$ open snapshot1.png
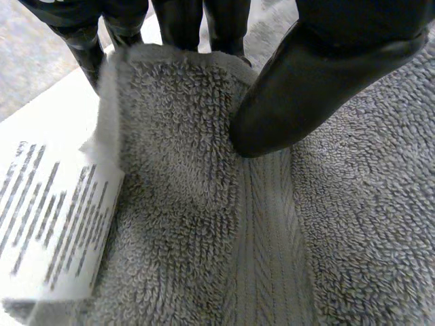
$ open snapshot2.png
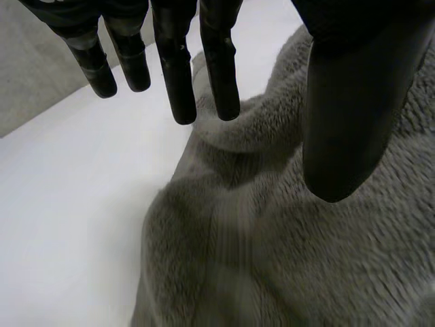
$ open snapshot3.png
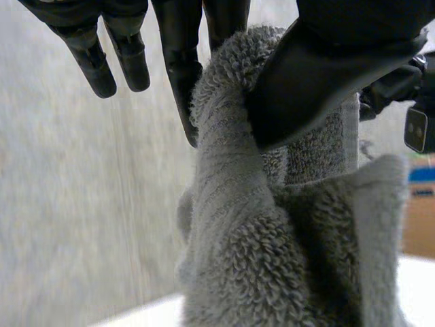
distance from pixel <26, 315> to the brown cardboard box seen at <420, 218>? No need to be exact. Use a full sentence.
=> The vector from pixel <26, 315> to the brown cardboard box seen at <420, 218> has a length of 53 in.
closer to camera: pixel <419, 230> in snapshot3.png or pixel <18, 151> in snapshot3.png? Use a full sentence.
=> Comparing pixel <419, 230> in snapshot3.png and pixel <18, 151> in snapshot3.png, the smaller distance from the camera belongs to pixel <18, 151> in snapshot3.png.
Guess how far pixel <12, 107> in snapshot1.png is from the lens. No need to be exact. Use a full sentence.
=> The depth of pixel <12, 107> in snapshot1.png is 23 in.
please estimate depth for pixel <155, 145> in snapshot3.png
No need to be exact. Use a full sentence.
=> The photo places pixel <155, 145> in snapshot3.png at a depth of 29 in.
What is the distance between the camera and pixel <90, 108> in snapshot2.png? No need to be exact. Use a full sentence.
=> Pixel <90, 108> in snapshot2.png lies at roughly 21 in from the camera.
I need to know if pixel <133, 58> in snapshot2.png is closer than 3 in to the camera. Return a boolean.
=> False
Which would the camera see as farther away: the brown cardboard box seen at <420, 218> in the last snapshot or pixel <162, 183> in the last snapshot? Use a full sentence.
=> Of the two, the brown cardboard box seen at <420, 218> in the last snapshot and pixel <162, 183> in the last snapshot, the farther is the brown cardboard box seen at <420, 218> in the last snapshot.
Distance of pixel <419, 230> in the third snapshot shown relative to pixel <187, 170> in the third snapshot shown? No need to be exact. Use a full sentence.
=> The direct distance between pixel <187, 170> in the third snapshot shown and pixel <419, 230> in the third snapshot shown works out to 39 in.
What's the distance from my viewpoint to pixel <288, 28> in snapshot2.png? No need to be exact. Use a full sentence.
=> Seen from the camera, pixel <288, 28> in snapshot2.png lies at a depth of 19 in.
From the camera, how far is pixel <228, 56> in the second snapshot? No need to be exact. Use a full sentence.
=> The z-distance from the camera to pixel <228, 56> in the second snapshot is 5 in.
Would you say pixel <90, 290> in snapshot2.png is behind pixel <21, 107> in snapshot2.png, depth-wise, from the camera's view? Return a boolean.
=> False
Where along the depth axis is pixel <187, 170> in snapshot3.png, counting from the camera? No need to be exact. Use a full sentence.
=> The camera sees pixel <187, 170> in snapshot3.png at a depth of 31 in.
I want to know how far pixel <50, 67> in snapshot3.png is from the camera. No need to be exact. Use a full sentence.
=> The z-distance from the camera to pixel <50, 67> in snapshot3.png is 25 in.
